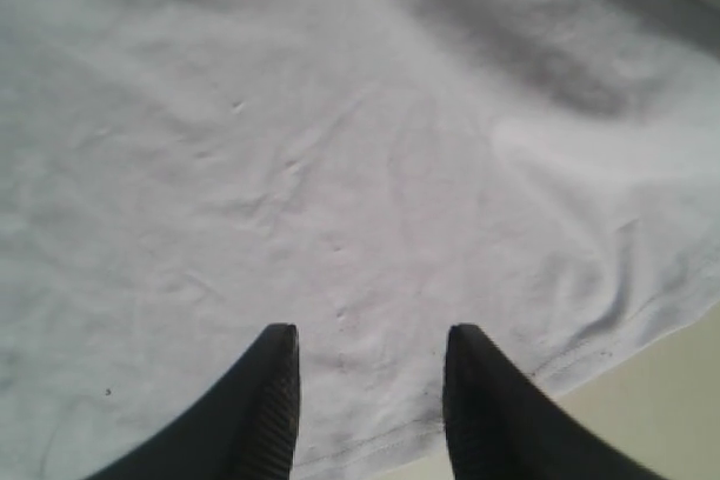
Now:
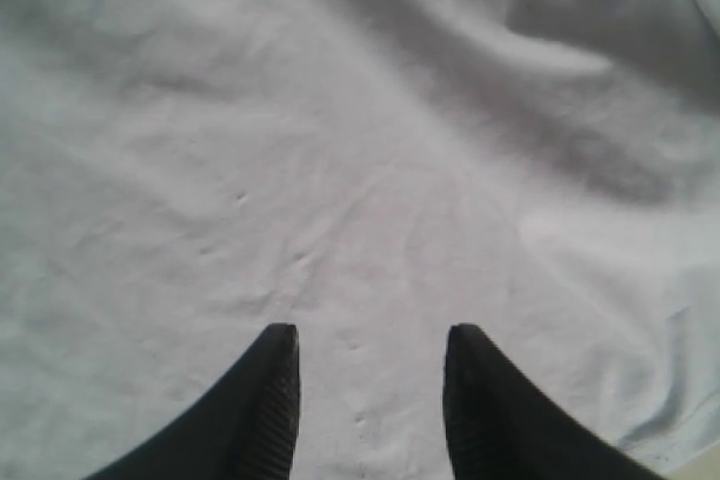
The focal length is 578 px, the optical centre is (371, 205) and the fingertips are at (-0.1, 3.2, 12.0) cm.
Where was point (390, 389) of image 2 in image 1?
[369, 287]
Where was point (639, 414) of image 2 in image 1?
[588, 315]
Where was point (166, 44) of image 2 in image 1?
out of view
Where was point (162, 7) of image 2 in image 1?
out of view
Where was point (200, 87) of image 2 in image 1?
out of view
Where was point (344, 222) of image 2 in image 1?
[332, 134]
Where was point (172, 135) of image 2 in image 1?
[172, 43]
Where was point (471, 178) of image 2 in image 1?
[449, 92]
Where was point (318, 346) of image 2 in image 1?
[304, 246]
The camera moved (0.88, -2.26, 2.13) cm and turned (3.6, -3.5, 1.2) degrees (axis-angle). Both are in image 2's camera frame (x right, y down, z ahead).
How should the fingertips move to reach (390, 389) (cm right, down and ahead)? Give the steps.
Match in image 1: (369, 287)
Lens distortion: small
Corrected for the turn = (369, 287) rotated by (-3.6, 3.5, -1.2) degrees = (407, 324)
Shift in y = 324 - 389 = -65 px
Pixels from centre = 324 - 205 = 119 px
Depth = (focal length × move down - pixels from centre × move ahead) / shift = (578 × (-2.26) - 119 × 2.13) / (-65) = (-1306.28 - 253.47) / (-65) = -1559.75 / (-65) = 24.0 cm
Right of the camera = (x - centre x) × depth / focal length = (390 - 371) × 24.0 / 578 = 0.8 cm
Down from the camera = (y - centre y) × depth / focal length = (389 - 205) × 24.0 / 578 = 7.6 cm
Offset = (right, down, depth) - fingertips = (0.8, 7.6, 24.0) - (-0.1, 3.2, 12.0) = (0.9, 4.4, 12.0) cm
Is that point where the fingertips would close? no
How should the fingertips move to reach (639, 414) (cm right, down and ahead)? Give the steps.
Match in image 1: (588, 315)
Lens distortion: small
Corrected for the turn = (588, 315) rotated by (-3.6, 3.5, -1.2) degrees = (635, 351)
Shift in y = 351 - 414 = -63 px
Pixels from centre = 351 - 205 = 146 px
Depth = (focal length × move down - pixels from centre × move ahead) / shift = (578 × (-2.26) - 146 × 2.13) / (-63) = (-1306.28 - 310.98) / (-63) = -1617.26 / (-63) = 25.7 cm
Right of the camera = (x - centre x) × depth / focal length = (639 - 371) × 25.7 / 578 = 11.9 cm
Down from the camera = (y - centre y) × depth / focal length = (414 - 205) × 25.7 / 578 = 9.3 cm
Offset = (right, down, depth) - fingertips = (11.9, 9.3, 25.7) - (-0.1, 3.2, 12.0) = (12.0, 6.1, 13.7) cm
Is that point where the fingertips would close? no
